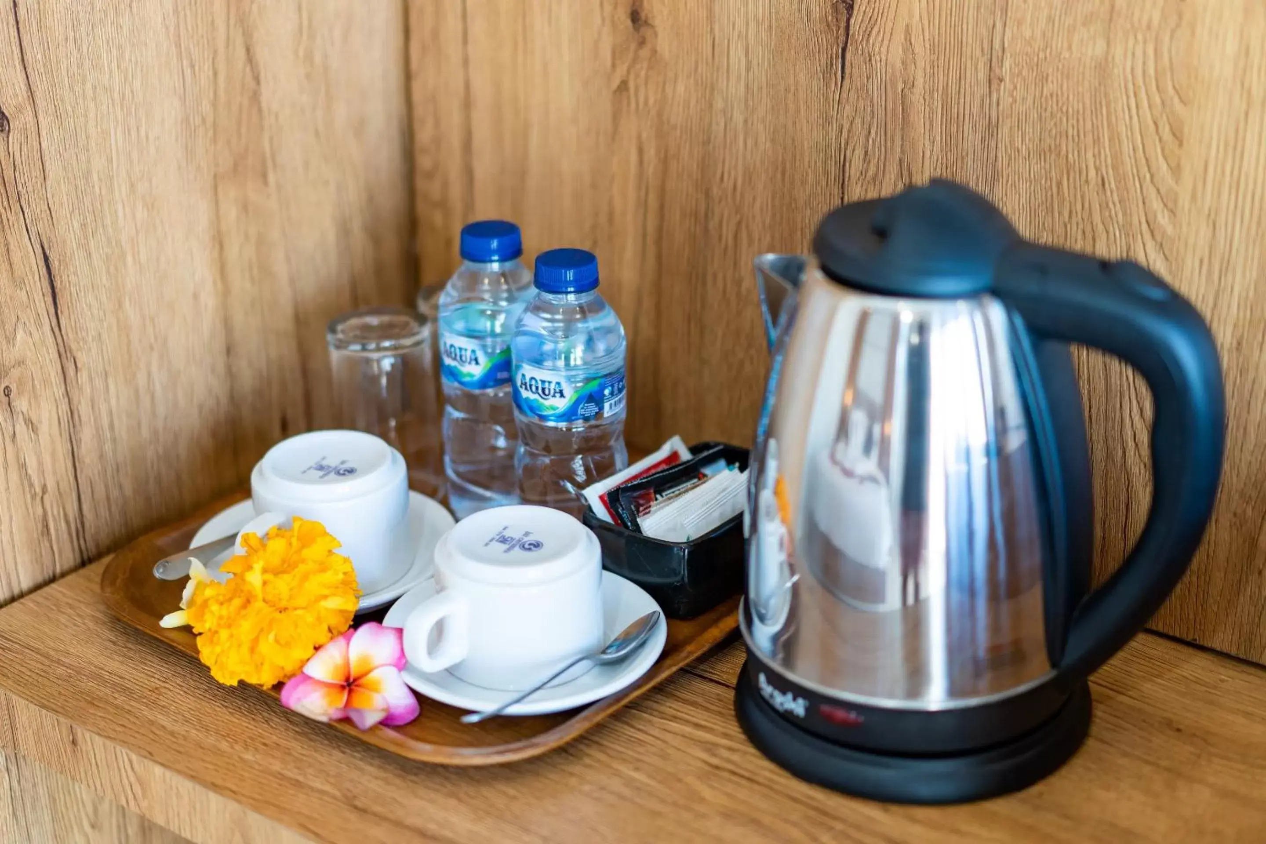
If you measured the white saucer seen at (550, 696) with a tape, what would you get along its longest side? About 12.9 centimeters, I think.
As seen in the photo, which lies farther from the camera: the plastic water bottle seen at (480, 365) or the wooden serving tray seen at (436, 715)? The plastic water bottle lies farther out.
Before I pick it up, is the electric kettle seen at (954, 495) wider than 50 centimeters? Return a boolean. False
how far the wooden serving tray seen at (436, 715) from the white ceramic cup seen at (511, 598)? Approximately 7.3 centimeters.
